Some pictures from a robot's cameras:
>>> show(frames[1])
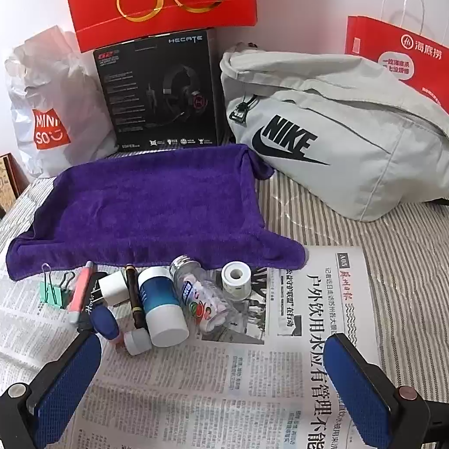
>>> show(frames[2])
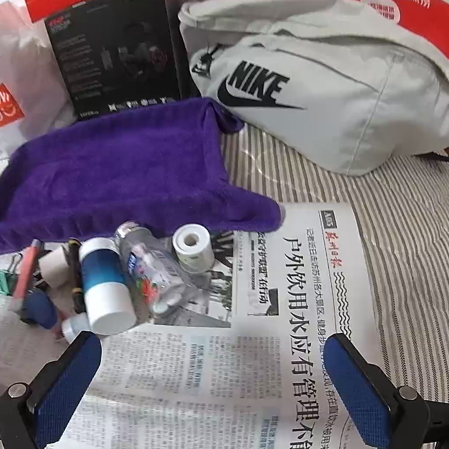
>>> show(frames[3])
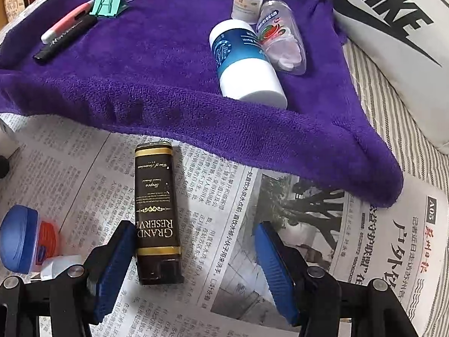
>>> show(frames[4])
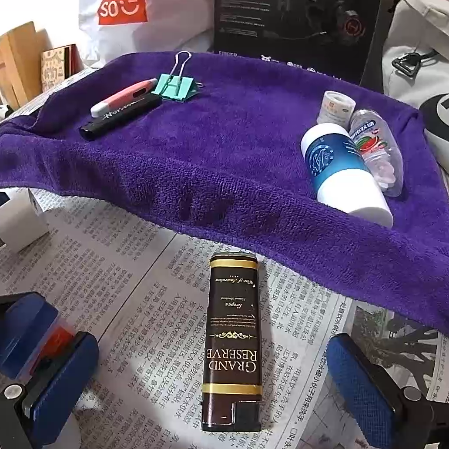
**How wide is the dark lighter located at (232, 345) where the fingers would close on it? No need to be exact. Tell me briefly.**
Roughly 2 cm.

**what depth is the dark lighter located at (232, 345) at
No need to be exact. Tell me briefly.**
Maybe 10 cm.

